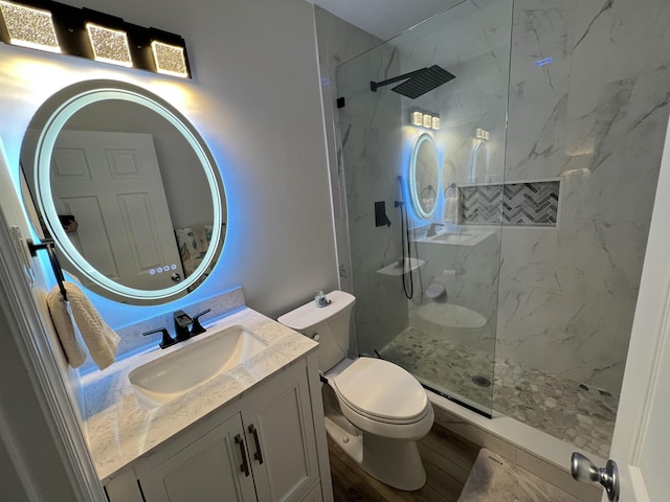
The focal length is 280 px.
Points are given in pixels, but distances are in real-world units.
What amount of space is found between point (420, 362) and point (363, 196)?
136 cm

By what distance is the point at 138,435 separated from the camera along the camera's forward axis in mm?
748

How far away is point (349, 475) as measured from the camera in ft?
4.93

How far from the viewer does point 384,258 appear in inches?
90.3

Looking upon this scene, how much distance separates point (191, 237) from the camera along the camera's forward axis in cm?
127

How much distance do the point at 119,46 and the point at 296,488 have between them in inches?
71.4

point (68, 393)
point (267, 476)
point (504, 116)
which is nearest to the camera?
point (68, 393)

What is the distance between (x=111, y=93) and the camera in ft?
3.41

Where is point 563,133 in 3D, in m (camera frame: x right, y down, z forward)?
(1.41, -0.73, 1.73)

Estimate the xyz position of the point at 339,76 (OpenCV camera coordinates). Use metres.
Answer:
(0.03, -1.12, 1.81)

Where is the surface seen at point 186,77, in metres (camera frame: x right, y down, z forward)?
(-0.62, -0.73, 1.18)

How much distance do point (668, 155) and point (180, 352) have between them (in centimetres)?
145

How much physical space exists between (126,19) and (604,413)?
3079 mm

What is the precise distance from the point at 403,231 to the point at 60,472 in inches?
88.6

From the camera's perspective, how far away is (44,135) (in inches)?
36.8

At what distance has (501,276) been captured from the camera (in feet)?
6.91

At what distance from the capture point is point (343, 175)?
193cm

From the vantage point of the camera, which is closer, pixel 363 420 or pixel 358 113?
pixel 363 420

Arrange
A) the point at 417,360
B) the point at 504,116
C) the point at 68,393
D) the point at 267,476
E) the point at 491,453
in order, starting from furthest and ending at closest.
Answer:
the point at 417,360 → the point at 504,116 → the point at 491,453 → the point at 267,476 → the point at 68,393

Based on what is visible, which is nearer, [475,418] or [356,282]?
[475,418]

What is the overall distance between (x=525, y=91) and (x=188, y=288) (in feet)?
7.54

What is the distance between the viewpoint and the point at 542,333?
79.7 inches

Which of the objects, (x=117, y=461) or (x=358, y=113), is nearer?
(x=117, y=461)
